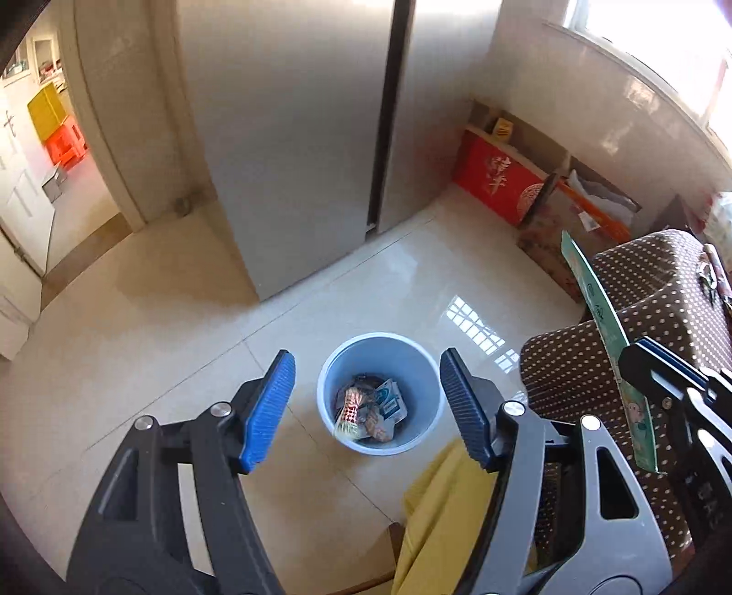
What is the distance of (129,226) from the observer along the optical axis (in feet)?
3.190

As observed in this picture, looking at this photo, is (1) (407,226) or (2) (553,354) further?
(1) (407,226)

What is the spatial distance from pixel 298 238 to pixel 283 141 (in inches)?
11.79

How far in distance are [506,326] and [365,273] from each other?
528mm

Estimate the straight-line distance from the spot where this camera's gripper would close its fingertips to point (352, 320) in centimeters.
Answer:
73.6

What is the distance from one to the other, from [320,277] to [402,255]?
1.006 ft

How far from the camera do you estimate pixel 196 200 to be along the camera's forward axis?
1082 millimetres

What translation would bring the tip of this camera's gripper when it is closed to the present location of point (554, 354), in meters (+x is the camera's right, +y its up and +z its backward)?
(0.227, -0.051, -0.153)

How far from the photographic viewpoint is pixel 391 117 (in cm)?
65.6

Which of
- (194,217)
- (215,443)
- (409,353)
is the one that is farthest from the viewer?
(194,217)

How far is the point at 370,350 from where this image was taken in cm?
60.6

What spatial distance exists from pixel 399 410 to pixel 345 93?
0.715 meters

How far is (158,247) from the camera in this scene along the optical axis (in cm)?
94.3

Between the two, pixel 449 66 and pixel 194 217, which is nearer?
pixel 449 66

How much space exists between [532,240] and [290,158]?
98.0cm

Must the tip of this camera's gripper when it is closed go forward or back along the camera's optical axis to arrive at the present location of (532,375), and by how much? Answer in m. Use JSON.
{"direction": "forward", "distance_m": 0.195}

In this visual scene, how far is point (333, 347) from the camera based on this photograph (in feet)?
2.653

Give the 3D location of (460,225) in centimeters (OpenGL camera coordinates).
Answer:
(38.7, 24.5, -113.2)

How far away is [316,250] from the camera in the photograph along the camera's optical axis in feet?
2.749

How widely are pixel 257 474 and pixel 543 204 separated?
1.300 metres

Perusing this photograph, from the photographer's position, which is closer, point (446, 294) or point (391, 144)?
point (391, 144)

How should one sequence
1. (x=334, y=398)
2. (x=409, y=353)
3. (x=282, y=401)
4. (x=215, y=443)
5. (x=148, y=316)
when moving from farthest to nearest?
1. (x=148, y=316)
2. (x=334, y=398)
3. (x=409, y=353)
4. (x=282, y=401)
5. (x=215, y=443)

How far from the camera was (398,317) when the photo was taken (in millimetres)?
883

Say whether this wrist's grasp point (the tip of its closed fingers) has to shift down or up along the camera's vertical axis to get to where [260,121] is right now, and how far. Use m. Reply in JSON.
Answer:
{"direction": "up", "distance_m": 0.322}

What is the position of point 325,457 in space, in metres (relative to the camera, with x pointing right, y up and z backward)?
(-0.110, -0.452, -0.633)

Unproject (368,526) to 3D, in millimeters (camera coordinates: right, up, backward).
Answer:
(0, -629, -534)

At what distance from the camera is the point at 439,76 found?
0.601 meters
